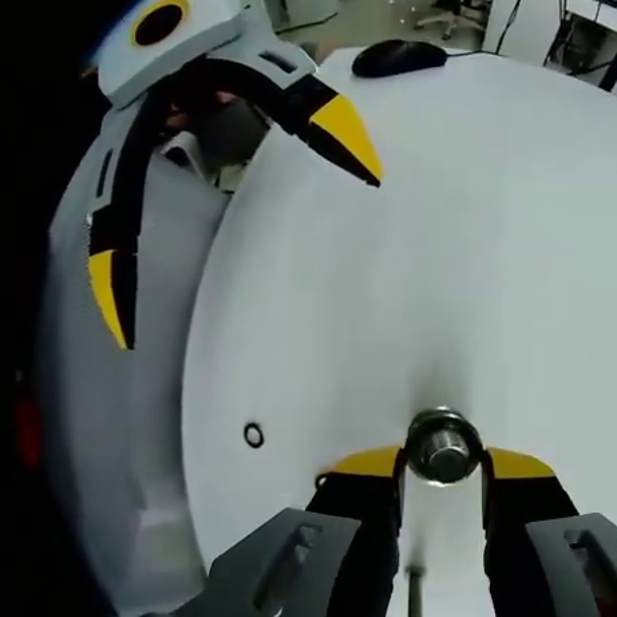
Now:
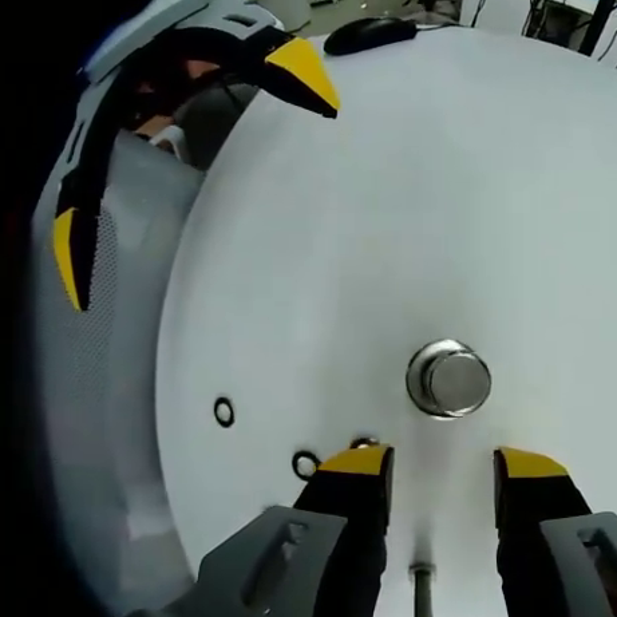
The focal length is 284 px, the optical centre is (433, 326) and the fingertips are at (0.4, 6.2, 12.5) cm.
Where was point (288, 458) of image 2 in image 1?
[310, 478]
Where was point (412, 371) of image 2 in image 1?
[413, 430]
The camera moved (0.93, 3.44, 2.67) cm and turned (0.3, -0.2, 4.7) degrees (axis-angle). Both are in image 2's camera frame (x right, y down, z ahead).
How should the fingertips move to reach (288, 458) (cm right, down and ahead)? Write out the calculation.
Same point in image 1: (310, 478)
Lens distortion: too large to triangulate
Depth by eye ≈ 13.2 cm
Right of the camera ≈ -8.1 cm
Down from the camera ≈ 7.4 cm
Offset = (right, down, depth) - fingertips = (-8.1, 7.4, 13.2) - (0.4, 6.2, 12.5) = (-8.5, 1.2, 0.7) cm
Between the fingers? no
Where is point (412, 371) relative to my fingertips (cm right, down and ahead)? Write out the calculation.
Same point in image 1: (413, 430)
Lens distortion: too large to triangulate
Depth by eye ≈ 13.6 cm
Right of the camera = (x - centre x) * depth / focal length = (412 - 433) * 13.6 / 284 = -1.0 cm
Down from the camera = (y - centre y) * depth / focal length = (371 - 326) * 13.6 / 284 = 2.2 cm
Offset = (right, down, depth) - fingertips = (-1.0, 2.2, 13.6) - (0.4, 6.2, 12.5) = (-1.4, -4.0, 1.1) cm
Between the fingers? no
